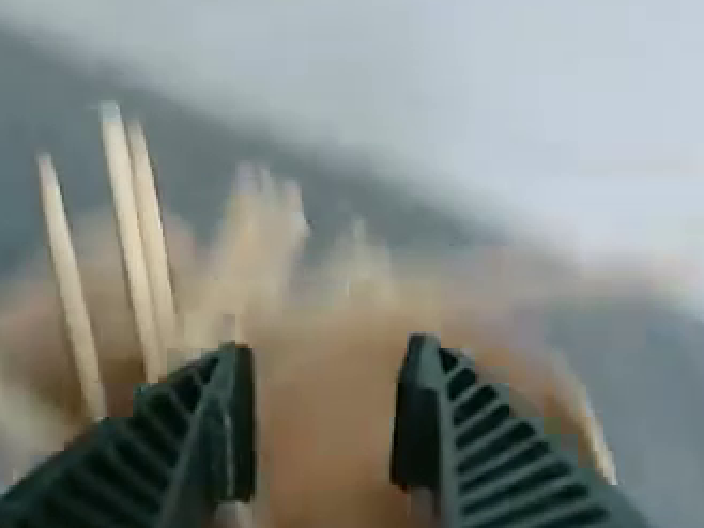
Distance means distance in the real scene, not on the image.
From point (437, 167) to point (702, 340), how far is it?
16.0cm

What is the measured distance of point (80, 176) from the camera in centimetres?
49.6

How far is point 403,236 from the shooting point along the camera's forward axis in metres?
0.491

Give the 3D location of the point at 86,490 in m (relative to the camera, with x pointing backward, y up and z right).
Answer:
(-0.098, -0.022, -0.026)

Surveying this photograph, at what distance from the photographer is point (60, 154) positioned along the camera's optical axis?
0.506m

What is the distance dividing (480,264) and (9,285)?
22.5 cm

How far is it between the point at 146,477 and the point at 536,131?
16.36 inches

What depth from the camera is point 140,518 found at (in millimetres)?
96

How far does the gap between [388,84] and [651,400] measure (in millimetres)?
209

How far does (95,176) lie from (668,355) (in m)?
0.295

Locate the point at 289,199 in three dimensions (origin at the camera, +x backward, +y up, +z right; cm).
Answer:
(-50.1, 3.3, -3.2)

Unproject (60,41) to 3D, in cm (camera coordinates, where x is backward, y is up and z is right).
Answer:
(-57.6, 13.6, -17.8)

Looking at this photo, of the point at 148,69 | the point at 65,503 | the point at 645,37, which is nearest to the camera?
the point at 65,503

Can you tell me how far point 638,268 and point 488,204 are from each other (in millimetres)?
82

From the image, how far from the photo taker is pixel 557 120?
1.580ft

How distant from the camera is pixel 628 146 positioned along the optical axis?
1.546 ft

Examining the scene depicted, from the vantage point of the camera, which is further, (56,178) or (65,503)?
(56,178)

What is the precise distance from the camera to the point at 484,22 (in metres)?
0.464

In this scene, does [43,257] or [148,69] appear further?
[148,69]

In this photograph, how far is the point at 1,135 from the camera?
0.510 metres

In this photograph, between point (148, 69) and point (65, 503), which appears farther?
point (148, 69)

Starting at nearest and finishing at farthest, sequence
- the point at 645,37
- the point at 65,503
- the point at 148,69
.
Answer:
the point at 65,503, the point at 645,37, the point at 148,69

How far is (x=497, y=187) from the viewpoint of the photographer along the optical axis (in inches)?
20.43
